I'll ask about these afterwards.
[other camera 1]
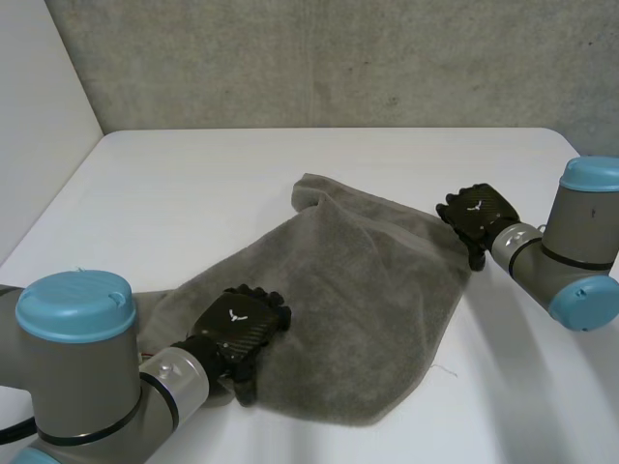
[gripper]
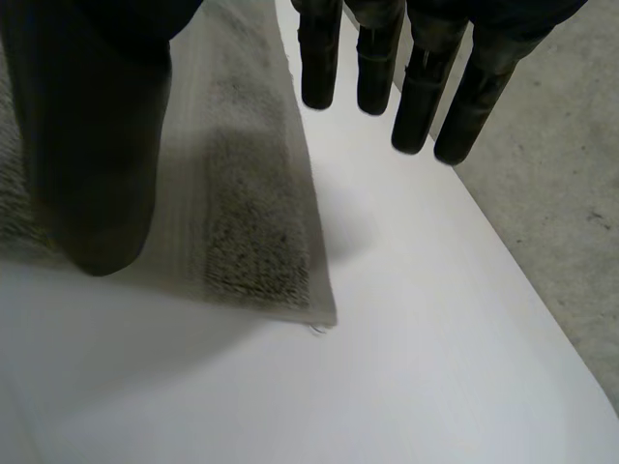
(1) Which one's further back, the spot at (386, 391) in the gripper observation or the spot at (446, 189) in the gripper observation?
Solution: spot at (446, 189) in the gripper observation
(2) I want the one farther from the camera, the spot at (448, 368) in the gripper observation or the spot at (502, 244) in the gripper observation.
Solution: spot at (502, 244) in the gripper observation
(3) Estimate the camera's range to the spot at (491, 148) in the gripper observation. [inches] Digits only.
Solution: 20.1
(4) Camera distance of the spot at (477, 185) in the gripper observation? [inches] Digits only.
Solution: 20.8
